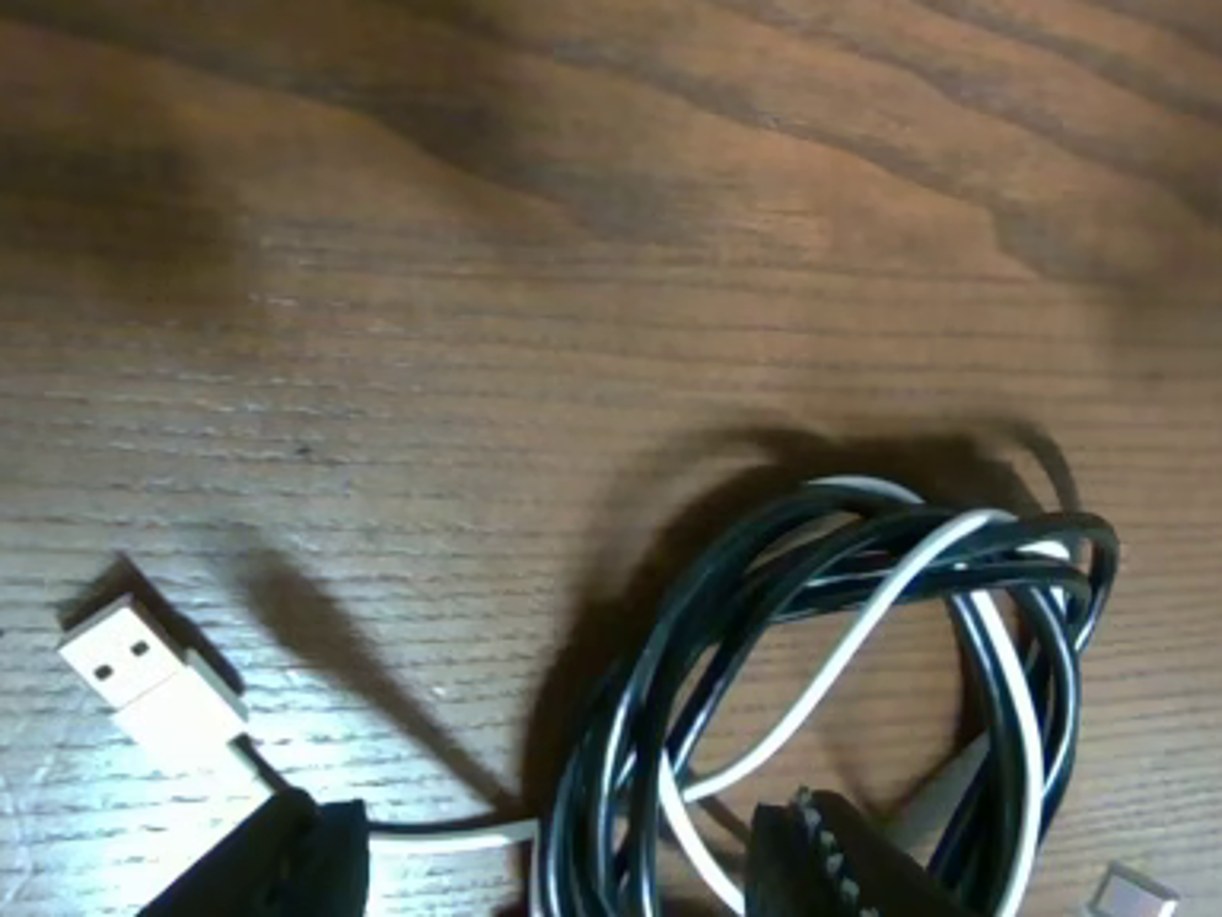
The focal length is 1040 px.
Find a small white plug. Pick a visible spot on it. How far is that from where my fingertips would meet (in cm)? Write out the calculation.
Where the fingertips would meet: at (551, 851), depth ≈ 9.5 cm
Small white plug: at (182, 711), depth ≈ 15.2 cm
Ahead = object depth - fingertip depth = 15.2 - 9.5 = 5.7 cm
Right of the fingertips ≈ -5.5 cm
Down from the fingertips ≈ 0.0 cm
Straight-line distance = sqrt(ahead^2 + right^2 + down^2) = sqrt(5.7^2 + (-5.5)^2 + 0.0^2) = 7.9 cm
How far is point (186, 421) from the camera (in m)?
0.143
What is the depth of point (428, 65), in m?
0.142
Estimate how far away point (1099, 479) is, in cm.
21.0
